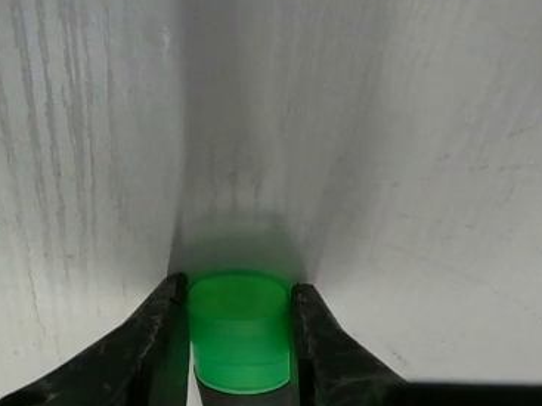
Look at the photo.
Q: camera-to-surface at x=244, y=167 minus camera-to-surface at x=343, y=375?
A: 4 cm
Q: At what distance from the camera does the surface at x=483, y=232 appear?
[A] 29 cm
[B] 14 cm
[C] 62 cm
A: [B] 14 cm
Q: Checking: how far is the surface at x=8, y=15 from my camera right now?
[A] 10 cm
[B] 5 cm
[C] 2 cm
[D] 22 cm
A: [A] 10 cm
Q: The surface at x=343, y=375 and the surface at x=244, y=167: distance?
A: 5 cm
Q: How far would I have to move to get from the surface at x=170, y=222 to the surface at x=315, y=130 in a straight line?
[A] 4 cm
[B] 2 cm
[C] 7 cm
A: [A] 4 cm
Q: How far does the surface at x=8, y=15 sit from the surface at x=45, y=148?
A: 3 cm
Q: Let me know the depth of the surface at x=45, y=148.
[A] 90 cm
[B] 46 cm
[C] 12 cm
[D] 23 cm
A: [C] 12 cm
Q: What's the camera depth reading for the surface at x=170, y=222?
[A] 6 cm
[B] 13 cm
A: [B] 13 cm
